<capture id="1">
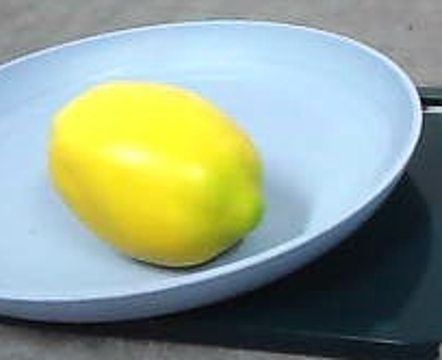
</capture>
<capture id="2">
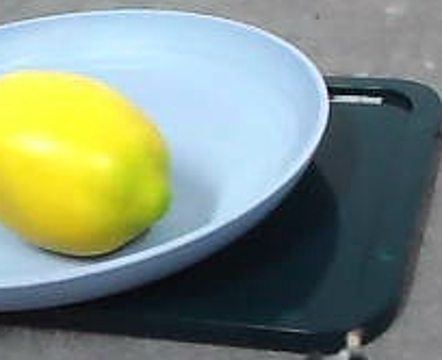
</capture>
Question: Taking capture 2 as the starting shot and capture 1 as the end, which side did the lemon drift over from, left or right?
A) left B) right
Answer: A) left

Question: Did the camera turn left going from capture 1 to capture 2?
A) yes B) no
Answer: B) no

